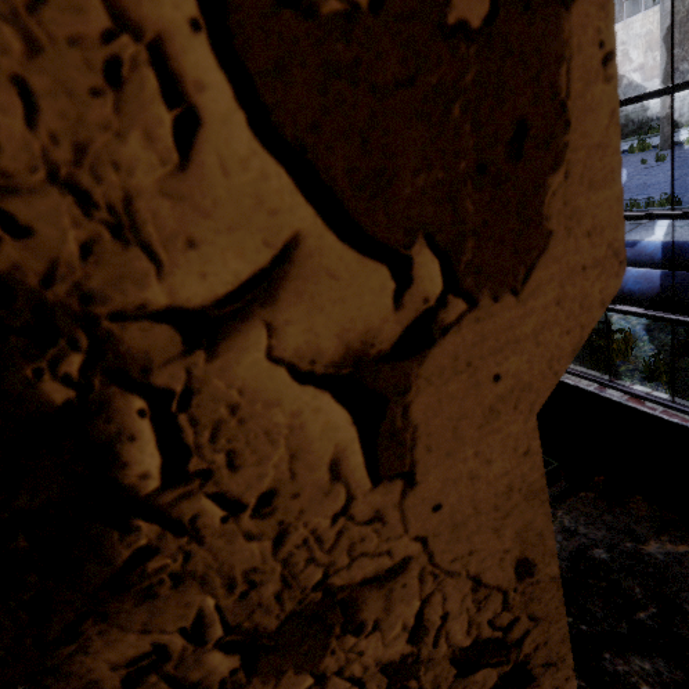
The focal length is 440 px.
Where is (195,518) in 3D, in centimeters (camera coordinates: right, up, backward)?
(-13, -15, -38)

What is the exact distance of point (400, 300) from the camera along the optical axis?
0.41 m

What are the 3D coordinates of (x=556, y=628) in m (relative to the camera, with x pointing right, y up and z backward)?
(0.31, -0.41, -0.63)

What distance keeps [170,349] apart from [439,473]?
0.30m

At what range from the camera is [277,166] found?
0.34 meters

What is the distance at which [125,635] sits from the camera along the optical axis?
0.38 metres

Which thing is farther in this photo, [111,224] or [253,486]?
[253,486]

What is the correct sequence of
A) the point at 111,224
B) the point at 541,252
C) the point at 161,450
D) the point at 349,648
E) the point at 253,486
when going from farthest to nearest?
the point at 349,648
the point at 541,252
the point at 253,486
the point at 161,450
the point at 111,224

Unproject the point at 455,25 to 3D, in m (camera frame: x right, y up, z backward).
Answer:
(0.09, 0.25, -0.37)

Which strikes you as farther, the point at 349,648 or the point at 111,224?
the point at 349,648

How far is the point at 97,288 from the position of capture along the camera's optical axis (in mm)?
310

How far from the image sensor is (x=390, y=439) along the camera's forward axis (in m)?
0.44

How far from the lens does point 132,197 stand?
306mm

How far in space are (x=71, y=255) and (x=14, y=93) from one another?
10cm

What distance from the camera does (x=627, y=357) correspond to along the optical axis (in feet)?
21.7

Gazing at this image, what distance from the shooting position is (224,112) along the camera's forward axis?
0.32m

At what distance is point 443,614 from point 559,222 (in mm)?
466

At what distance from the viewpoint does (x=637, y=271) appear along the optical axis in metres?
6.05

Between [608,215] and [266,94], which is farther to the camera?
[608,215]

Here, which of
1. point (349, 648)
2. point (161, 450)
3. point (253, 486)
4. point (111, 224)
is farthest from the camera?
point (349, 648)

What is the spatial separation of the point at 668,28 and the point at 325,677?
2442cm

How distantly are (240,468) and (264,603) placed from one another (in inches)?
6.2

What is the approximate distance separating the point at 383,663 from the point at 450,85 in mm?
608
